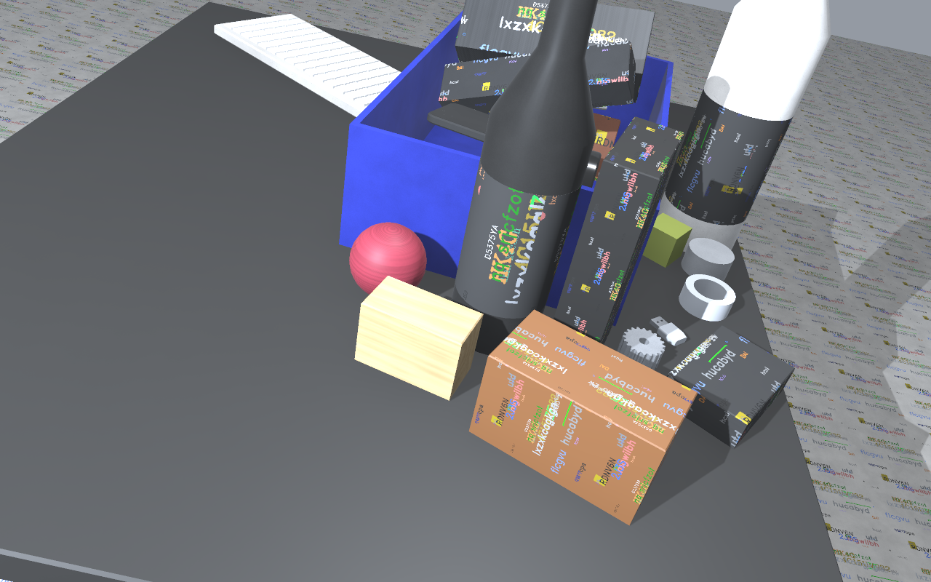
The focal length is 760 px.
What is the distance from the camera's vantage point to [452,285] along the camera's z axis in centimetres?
67.4

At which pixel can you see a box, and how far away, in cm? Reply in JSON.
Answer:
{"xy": [617, 226], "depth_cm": 51.0}

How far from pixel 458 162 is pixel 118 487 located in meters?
0.342

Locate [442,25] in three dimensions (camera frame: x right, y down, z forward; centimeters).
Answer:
(-11.0, -128.2, 365.4)

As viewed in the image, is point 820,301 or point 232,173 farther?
point 820,301

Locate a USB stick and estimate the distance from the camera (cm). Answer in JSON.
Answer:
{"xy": [668, 331], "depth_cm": 66.2}

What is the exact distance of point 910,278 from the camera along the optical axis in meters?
2.453

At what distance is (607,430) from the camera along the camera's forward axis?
1.540ft

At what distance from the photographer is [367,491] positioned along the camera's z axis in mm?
483

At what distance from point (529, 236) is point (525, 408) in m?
0.123

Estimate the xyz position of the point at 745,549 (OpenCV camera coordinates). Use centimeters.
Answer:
(18.4, 17.0, 49.8)

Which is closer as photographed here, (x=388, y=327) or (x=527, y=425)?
(x=527, y=425)

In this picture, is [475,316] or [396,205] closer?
[475,316]

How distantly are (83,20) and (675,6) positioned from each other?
336.2cm

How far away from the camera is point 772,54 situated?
0.664 metres

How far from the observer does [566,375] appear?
492 mm

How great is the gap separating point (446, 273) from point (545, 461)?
0.227 metres

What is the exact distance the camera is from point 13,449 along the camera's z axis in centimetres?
46.3

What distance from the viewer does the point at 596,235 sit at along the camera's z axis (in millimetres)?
520
